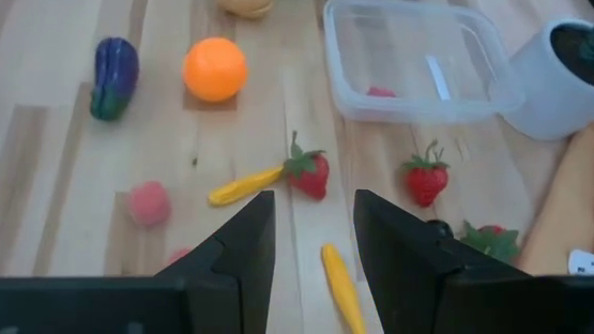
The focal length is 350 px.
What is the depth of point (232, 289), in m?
0.05
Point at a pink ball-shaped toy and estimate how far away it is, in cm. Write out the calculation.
Pixel: (149, 200)
Endpoints: (141, 185), (156, 223)
Apparent size = sqrt((156 - 141)^2 + (223 - 185)^2) = 41 px
True size ≈ 2.8 cm
Distance = focal length * true size / apparent size = 350 * 2.8 / 41 = 23.9 cm
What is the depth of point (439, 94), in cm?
35.7
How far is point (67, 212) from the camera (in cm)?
24.6
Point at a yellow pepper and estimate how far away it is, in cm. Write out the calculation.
Pixel: (240, 188)
Endpoints: (210, 202), (282, 169)
Apparent size = sqrt((282 - 210)^2 + (202 - 169)^2) = 79 px
True size ≈ 6.1 cm
Distance = focal length * true size / apparent size = 350 * 6.1 / 79 = 27.0 cm
